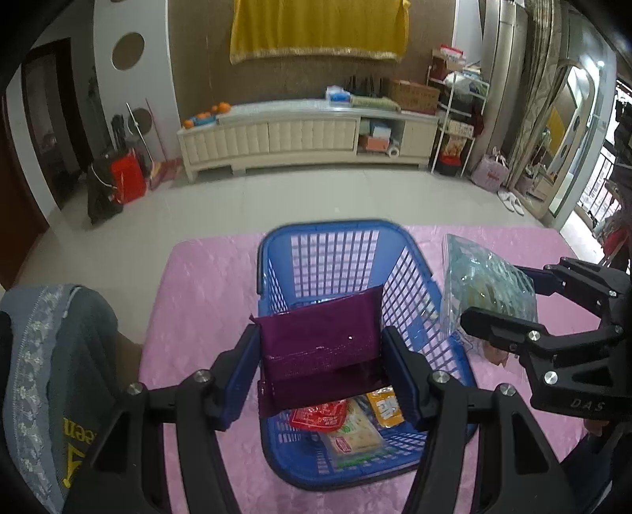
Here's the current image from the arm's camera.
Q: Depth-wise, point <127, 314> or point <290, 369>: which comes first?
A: The nearer one is point <290, 369>.
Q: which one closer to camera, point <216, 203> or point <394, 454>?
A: Point <394, 454> sits closer.
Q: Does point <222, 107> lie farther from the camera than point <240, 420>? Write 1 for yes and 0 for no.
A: 1
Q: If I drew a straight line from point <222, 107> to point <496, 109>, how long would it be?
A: They're about 187.5 cm apart.
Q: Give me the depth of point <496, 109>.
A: Estimated at 111.9 cm.
